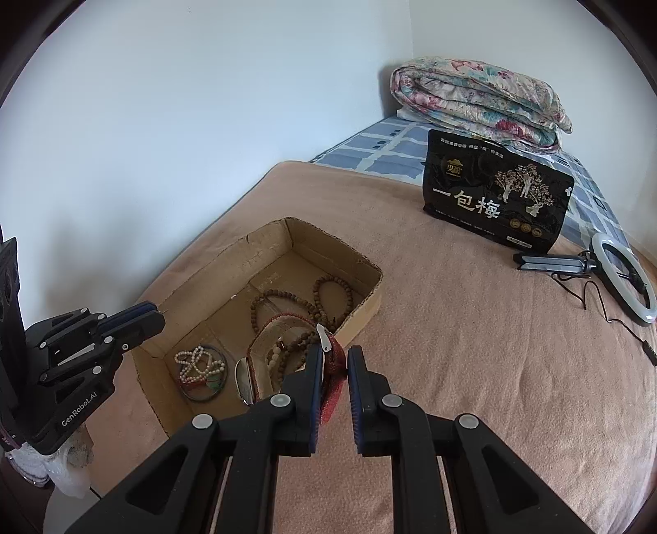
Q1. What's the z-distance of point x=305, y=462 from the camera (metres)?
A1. 0.194 metres.

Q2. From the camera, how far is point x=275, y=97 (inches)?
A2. 17.4 inches.

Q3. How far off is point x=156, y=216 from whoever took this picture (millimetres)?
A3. 345 millimetres.

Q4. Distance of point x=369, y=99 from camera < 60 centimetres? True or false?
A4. False.

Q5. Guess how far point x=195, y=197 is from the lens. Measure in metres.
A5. 0.401 metres.

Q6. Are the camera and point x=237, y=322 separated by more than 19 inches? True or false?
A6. False.

